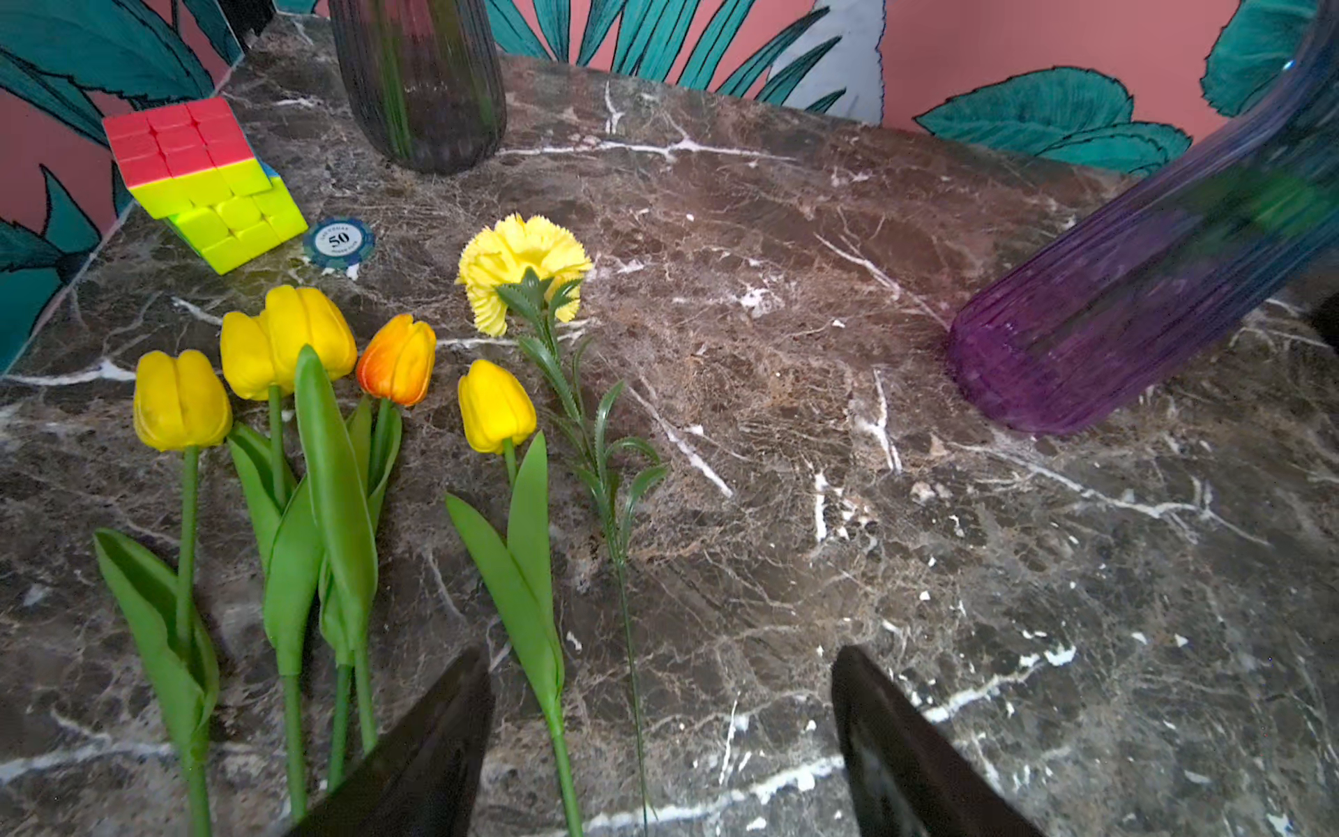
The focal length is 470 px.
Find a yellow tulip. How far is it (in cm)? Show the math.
Location: (183, 411)
Opposite edges: (179, 356), (184, 448)
Span in the image = sqrt((184 - 179)^2 + (448 - 356)^2) = 92 px
Real span: about 4.0 cm
Depth = focal length * real span / span in the image = 470 * 4.0 / 92 = 20.4 cm
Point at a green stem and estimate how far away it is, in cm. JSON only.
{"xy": [192, 451], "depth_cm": 21.3}
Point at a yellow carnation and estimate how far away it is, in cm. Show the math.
Location: (509, 248)
Opposite edges: (469, 299), (566, 229)
Span in the image = sqrt((566 - 469)^2 + (299 - 229)^2) = 120 px
Real span: about 6.4 cm
Depth = focal length * real span / span in the image = 470 * 6.4 / 120 = 25.1 cm
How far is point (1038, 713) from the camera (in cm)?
24.0
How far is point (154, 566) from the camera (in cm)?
19.9
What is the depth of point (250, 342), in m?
0.225
